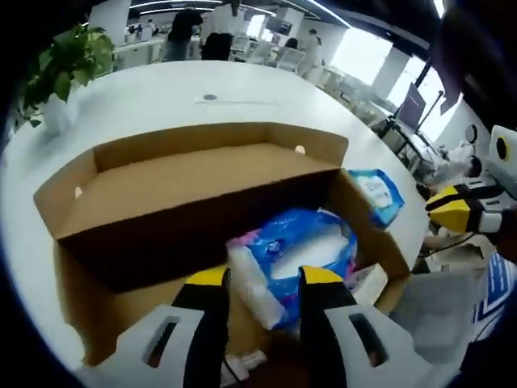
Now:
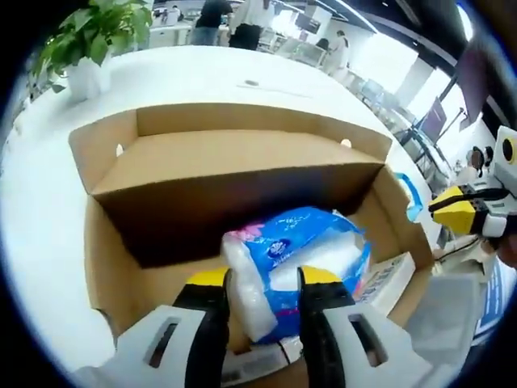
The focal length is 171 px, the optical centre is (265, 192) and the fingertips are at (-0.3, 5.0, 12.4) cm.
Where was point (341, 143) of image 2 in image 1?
[295, 150]
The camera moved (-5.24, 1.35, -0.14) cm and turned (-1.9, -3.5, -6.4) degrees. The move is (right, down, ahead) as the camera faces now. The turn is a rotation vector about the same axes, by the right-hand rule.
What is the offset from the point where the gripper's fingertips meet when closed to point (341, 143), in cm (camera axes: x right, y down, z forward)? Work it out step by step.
Same point in image 1: (295, 150)
Lens distortion: too large to triangulate
Depth: about 24.9 cm
Right of the camera: about 12.3 cm
Down from the camera: about -8.0 cm
Offset = (right, down, depth) - fingertips = (12.3, -8.0, 24.9) - (-0.3, 5.0, 12.4) = (12.6, -13.0, 12.5) cm
Between the fingers? no
